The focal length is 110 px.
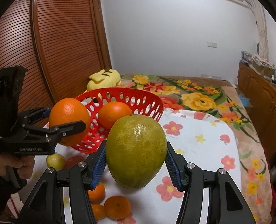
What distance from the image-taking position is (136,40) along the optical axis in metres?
1.784

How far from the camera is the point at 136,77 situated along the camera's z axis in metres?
1.369

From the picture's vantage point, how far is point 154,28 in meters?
1.555

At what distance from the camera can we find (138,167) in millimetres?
77

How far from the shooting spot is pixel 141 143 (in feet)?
0.268

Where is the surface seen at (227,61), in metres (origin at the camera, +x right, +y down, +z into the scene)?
(1.585, -0.883, 1.405)

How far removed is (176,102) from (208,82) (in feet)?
2.003

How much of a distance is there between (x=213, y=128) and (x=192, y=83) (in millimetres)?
1011

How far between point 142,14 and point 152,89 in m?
1.475

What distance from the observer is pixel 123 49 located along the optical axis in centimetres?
196.6

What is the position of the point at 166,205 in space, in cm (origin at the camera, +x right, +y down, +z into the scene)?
(5.3, 17.1, 15.3)

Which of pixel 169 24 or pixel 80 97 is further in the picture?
pixel 169 24

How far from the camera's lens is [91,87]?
98.3 cm

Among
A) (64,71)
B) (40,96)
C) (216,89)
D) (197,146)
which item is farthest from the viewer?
(216,89)

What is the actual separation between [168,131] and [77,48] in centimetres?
105.9

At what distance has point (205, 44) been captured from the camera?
56.08 inches

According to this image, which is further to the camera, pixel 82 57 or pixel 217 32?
pixel 217 32
